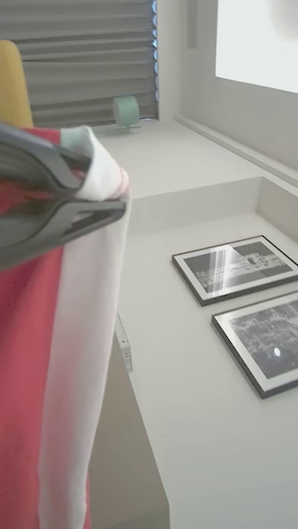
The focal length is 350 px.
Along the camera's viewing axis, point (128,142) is three hundred five centimetres out.
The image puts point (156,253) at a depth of two hundred ten centimetres.
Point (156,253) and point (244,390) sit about ninety-three centimetres from each other.
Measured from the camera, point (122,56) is three hundred twenty-eight centimetres away.
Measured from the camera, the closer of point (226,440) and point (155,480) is point (155,480).
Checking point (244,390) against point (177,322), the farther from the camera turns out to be point (177,322).
